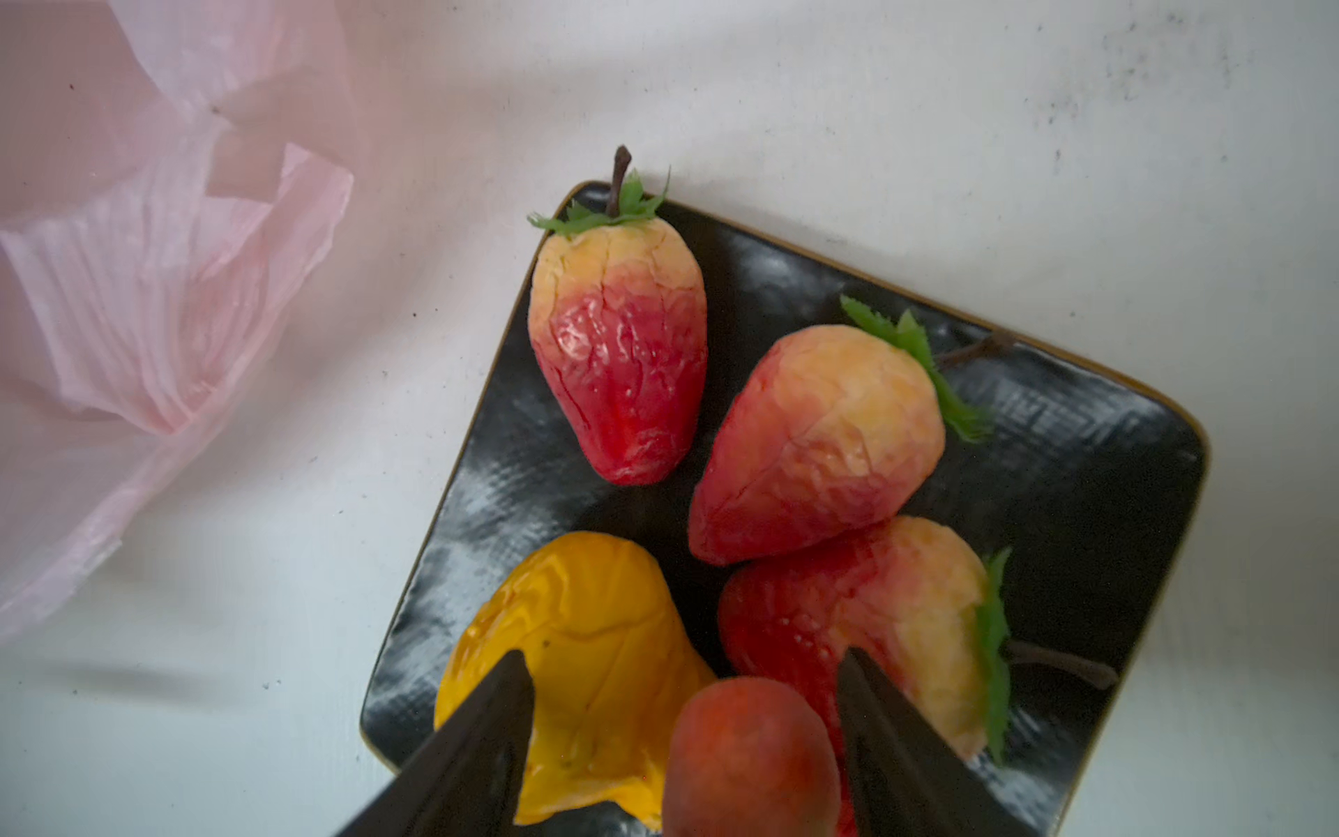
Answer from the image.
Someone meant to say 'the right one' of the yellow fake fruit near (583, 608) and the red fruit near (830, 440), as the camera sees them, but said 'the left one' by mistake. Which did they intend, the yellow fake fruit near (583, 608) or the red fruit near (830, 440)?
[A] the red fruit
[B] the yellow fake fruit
[A]

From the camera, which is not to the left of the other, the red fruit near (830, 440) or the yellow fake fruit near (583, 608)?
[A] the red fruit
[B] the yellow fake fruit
[A]

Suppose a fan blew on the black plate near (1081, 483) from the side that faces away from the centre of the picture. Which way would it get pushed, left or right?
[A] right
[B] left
[B]

